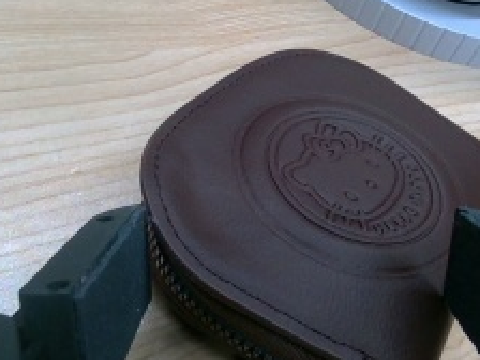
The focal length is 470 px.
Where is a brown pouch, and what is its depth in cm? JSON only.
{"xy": [311, 172], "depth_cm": 12.1}
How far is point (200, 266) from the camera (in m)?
0.10
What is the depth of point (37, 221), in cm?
12.7
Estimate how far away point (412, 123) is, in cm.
14.7
